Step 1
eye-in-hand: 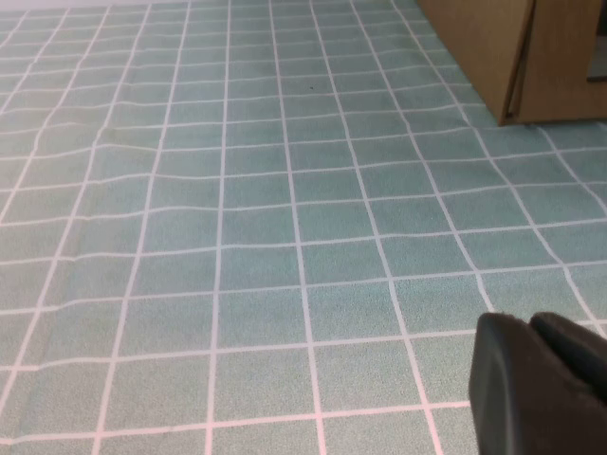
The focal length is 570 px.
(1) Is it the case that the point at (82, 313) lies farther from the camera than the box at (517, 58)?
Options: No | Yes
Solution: No
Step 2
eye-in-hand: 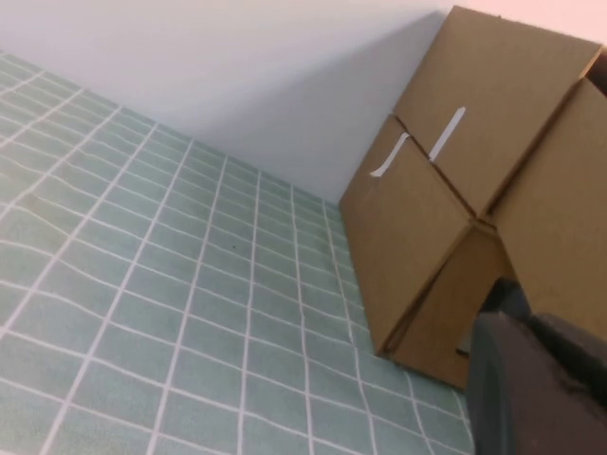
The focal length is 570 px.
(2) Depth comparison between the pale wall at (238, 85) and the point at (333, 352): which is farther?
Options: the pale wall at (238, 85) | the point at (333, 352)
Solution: the pale wall at (238, 85)
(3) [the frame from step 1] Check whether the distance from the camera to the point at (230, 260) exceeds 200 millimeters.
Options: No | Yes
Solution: Yes
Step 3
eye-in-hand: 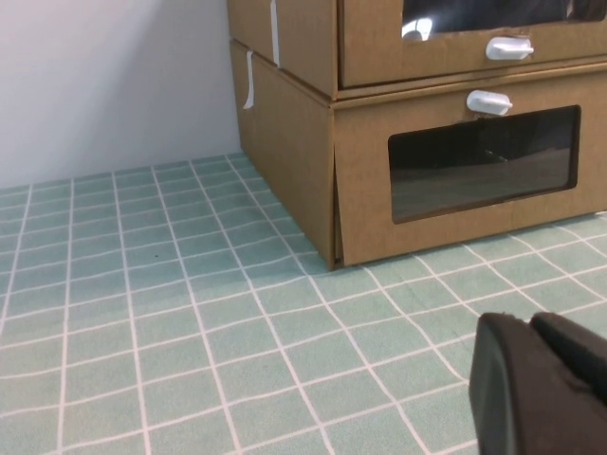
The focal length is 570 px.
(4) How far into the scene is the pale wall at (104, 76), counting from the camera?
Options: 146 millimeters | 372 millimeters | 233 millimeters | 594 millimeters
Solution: 594 millimeters
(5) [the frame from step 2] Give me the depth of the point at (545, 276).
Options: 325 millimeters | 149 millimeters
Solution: 325 millimeters
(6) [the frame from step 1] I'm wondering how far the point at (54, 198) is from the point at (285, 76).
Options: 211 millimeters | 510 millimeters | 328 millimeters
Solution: 211 millimeters
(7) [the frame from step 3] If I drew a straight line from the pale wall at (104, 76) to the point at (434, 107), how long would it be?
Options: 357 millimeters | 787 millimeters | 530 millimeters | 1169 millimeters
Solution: 357 millimeters
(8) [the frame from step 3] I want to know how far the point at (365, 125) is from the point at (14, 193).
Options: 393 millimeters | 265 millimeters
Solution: 393 millimeters
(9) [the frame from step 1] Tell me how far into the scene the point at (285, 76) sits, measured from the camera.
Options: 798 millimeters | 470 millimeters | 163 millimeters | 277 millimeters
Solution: 470 millimeters
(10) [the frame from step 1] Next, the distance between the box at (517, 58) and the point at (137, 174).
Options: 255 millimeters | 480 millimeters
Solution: 255 millimeters
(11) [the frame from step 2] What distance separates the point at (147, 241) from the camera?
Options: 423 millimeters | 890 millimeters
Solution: 423 millimeters
